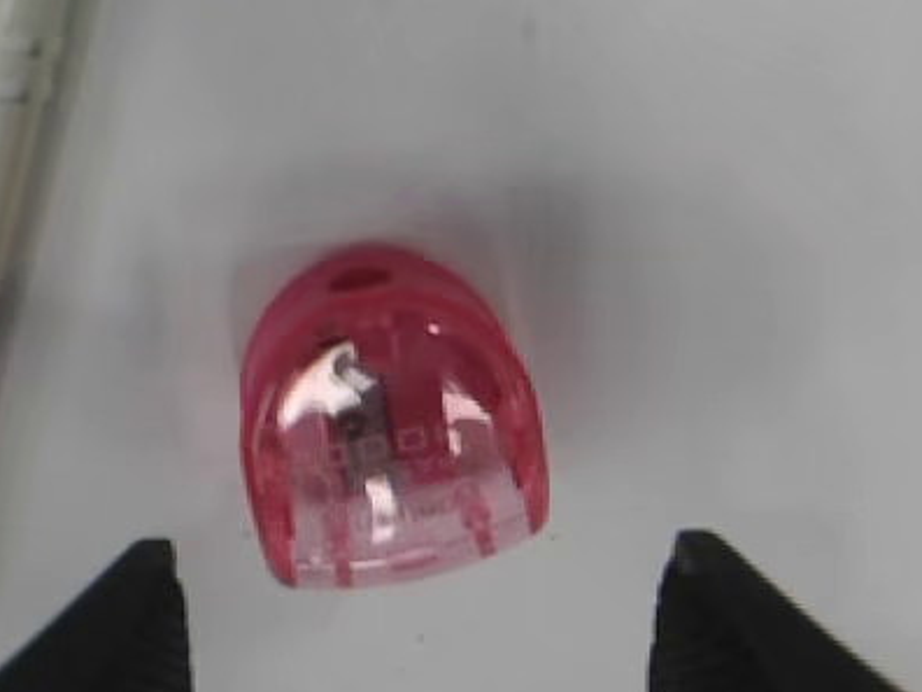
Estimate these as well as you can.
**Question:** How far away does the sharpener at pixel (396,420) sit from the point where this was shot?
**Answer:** 13.5cm

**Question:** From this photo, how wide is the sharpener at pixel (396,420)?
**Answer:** 3.5cm

